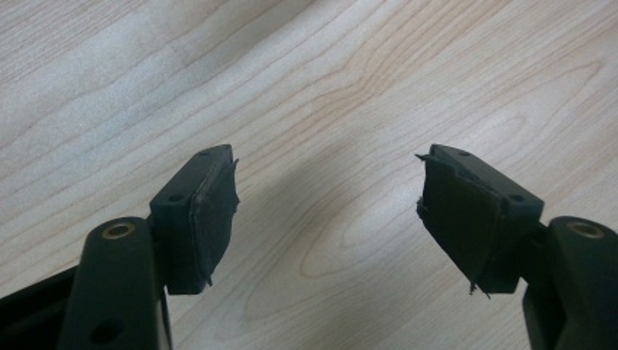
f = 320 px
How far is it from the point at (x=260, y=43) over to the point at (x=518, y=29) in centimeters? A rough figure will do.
Approximately 12 centimeters.
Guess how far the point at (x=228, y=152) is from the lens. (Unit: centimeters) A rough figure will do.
Approximately 10 centimeters.
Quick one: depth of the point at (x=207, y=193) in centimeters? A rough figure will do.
Approximately 8 centimeters.
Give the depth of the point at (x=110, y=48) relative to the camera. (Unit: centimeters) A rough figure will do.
Approximately 13 centimeters.
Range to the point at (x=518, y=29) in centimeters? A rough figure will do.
Approximately 15 centimeters.
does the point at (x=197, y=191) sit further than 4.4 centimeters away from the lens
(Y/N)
Y.
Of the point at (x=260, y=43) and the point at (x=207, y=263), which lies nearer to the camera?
The point at (x=207, y=263).
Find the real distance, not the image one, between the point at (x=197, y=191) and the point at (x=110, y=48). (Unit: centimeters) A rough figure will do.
Approximately 9 centimeters.
